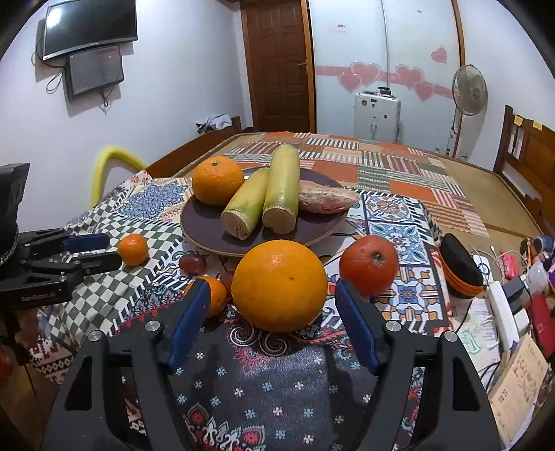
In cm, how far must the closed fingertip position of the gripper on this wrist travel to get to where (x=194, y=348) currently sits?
7.5

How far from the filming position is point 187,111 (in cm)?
161.7

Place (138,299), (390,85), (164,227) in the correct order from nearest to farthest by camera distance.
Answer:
(138,299) → (164,227) → (390,85)

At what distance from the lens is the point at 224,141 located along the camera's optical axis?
1.206m

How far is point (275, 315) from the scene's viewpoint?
119mm

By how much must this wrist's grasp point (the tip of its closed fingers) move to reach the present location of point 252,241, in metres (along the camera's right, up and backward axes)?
(-0.020, 0.026, -0.076)

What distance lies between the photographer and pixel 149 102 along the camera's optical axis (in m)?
1.194

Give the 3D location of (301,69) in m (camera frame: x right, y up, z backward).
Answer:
(0.366, 1.915, -2.015)

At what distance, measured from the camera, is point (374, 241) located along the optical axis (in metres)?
0.144

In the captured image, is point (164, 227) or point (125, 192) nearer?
point (164, 227)

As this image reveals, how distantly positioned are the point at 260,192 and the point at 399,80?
2.045m

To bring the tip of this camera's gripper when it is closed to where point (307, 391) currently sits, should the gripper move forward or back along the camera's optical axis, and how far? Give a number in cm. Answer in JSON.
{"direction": "back", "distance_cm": 2.4}

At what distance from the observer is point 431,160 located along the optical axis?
2.858 ft

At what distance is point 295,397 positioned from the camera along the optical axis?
103 mm

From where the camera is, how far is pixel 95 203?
0.980 metres

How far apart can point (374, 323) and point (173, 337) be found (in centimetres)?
7.9

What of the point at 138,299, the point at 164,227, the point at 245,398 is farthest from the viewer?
the point at 164,227

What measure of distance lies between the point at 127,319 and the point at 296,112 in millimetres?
2780

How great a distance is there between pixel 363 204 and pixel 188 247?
0.222 m

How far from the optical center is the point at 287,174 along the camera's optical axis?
0.217 m

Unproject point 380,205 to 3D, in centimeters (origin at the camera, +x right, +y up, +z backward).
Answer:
(14.4, 3.2, -25.7)

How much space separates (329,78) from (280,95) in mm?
910

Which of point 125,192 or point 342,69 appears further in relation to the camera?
point 342,69

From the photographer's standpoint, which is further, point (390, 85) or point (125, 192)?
point (390, 85)

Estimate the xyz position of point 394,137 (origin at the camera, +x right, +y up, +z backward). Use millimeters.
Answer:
(961, 723, -1367)

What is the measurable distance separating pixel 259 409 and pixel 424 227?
0.819 feet

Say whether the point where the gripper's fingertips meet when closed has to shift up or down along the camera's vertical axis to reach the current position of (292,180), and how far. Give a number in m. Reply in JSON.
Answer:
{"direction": "up", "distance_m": 0.088}
